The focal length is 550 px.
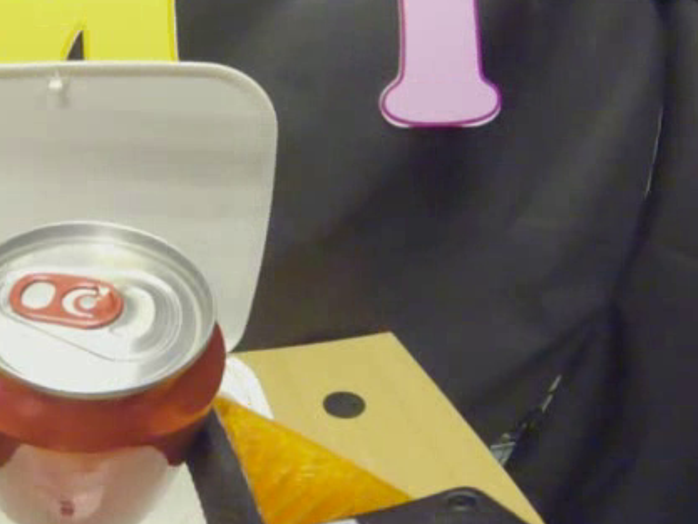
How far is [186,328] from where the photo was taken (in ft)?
0.343

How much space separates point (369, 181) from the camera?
25.92 inches

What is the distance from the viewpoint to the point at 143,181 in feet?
0.712

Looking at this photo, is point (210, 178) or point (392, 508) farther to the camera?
point (210, 178)

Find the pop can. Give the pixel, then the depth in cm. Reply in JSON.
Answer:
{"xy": [87, 349], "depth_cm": 9.2}

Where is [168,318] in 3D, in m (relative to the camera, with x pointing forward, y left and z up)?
(0.104, 0.036, -0.014)

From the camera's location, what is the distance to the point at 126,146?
0.205 meters

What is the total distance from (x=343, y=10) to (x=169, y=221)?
0.440m

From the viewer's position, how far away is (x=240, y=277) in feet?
0.862

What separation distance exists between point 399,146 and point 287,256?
208 mm

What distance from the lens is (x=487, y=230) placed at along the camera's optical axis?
789 mm

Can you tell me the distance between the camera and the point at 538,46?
0.668m

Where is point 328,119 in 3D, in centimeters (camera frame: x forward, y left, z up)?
(60.1, 1.8, 18.1)

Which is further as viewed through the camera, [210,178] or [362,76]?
[362,76]

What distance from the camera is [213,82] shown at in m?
0.204

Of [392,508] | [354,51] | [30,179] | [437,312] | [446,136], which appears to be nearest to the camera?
[392,508]

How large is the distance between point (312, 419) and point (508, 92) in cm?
52.7

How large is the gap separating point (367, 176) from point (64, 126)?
488mm

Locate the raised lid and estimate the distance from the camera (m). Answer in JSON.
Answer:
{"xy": [66, 171], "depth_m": 0.200}
